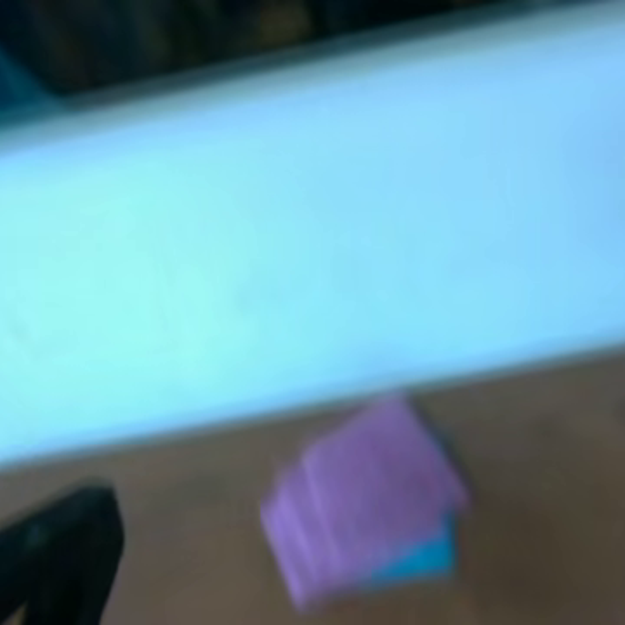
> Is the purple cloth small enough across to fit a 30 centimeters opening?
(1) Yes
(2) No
(1)
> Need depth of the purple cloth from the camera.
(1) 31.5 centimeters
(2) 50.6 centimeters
(2)
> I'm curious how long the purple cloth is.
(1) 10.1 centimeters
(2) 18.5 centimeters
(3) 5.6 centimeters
(2)
